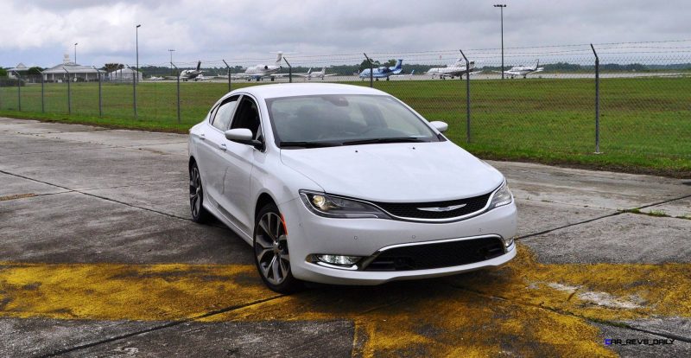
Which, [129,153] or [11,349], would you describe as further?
[129,153]

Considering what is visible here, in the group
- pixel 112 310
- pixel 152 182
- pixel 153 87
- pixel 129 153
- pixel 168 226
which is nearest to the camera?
pixel 112 310

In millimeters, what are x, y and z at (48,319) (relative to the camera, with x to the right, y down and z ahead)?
(-1953, 924, 5219)

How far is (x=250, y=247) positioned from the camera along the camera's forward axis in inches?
285

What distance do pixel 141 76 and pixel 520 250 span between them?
105 ft

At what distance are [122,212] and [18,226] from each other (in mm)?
1116

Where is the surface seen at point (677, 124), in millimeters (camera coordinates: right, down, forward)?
(9174, -1515, 21906)

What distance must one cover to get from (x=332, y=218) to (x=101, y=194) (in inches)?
235

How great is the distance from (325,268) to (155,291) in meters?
1.47

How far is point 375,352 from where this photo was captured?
4.51m

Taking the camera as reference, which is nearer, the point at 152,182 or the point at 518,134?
the point at 152,182

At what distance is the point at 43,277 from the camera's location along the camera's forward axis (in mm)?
6293

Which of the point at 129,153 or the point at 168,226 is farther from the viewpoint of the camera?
the point at 129,153

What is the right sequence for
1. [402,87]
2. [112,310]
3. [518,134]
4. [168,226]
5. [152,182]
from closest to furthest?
[112,310] → [168,226] → [152,182] → [518,134] → [402,87]

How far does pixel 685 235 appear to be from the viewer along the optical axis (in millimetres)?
7305

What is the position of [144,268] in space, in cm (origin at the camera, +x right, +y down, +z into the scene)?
(-165, 73, 651)

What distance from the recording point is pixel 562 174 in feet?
39.0

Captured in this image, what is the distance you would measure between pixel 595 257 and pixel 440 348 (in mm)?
2507

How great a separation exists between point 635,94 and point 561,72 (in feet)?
81.1

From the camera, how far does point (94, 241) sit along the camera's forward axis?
7.50 m

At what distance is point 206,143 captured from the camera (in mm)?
7641

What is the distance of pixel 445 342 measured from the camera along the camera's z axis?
4645 millimetres

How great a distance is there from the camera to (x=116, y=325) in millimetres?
5066
